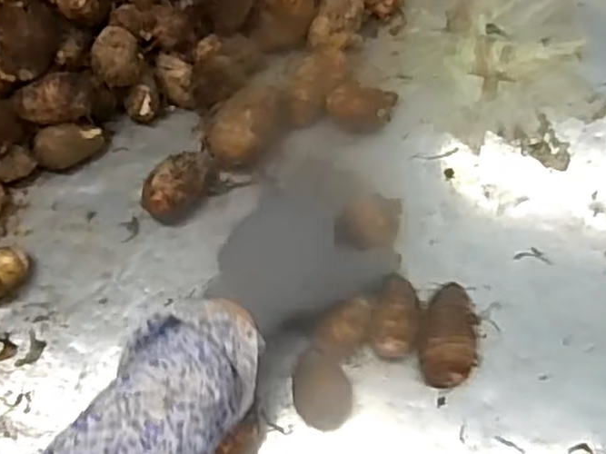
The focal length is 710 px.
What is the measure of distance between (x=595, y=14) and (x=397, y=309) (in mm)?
355

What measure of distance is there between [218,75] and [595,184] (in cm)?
33.3

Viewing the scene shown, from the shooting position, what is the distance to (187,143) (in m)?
0.664

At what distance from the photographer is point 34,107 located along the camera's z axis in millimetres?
597

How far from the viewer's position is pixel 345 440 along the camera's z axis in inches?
20.96

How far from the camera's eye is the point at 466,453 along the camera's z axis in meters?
0.522

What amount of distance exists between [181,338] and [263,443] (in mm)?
144

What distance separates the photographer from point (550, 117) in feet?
2.065

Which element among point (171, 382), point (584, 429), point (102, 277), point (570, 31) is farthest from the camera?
point (570, 31)

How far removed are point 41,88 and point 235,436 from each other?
330mm

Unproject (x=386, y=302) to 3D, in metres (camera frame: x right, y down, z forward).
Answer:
(0.063, 0.057, 0.534)

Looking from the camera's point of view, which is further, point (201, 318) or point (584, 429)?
point (584, 429)

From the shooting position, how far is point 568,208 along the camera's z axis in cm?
59.3

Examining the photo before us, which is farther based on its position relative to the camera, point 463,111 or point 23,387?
point 463,111

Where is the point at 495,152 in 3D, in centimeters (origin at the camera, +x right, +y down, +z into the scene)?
(16.7, -6.4, 61.9)

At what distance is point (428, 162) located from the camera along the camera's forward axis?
0.623 metres

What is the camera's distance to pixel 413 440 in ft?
1.734

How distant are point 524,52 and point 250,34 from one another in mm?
254

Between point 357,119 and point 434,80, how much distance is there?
107mm

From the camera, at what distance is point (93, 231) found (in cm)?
60.7

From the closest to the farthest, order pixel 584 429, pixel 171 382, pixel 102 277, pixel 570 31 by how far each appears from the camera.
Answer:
pixel 171 382
pixel 584 429
pixel 102 277
pixel 570 31

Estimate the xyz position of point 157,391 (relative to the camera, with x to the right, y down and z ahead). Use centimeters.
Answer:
(-8.3, 9.4, 40.4)

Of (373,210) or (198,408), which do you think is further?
(373,210)
